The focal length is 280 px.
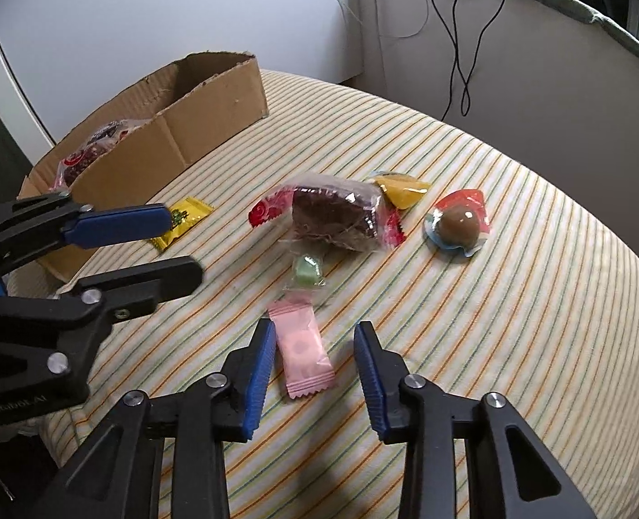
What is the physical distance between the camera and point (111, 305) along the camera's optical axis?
76 mm

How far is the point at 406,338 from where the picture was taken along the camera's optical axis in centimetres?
12.6

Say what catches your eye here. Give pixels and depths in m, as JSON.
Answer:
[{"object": "pink candy", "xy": [302, 353], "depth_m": 0.123}, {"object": "small green candy", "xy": [307, 270], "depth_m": 0.139}, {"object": "wrapped brown cake", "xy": [333, 216], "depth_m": 0.132}, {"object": "open cardboard box", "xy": [201, 116], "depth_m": 0.189}, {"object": "yellow packet", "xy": [403, 192], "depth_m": 0.140}]

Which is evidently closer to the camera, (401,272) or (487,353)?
(487,353)

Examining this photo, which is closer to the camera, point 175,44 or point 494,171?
point 494,171

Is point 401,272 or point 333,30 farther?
point 333,30

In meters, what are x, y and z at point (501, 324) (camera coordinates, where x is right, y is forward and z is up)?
(0.095, 0.122, -0.034)

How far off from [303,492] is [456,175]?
211mm

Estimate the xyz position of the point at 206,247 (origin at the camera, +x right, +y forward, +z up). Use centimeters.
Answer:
(-7.1, 16.6, 0.8)

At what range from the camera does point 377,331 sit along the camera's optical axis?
129mm

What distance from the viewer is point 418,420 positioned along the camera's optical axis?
0.063m

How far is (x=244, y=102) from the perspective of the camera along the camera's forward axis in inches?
8.41

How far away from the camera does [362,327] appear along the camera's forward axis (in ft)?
0.374

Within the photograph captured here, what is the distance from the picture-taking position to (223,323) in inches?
5.44

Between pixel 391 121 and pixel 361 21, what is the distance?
454 millimetres

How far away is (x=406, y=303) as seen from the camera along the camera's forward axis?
0.135 metres

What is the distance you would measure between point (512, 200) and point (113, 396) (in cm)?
28.7
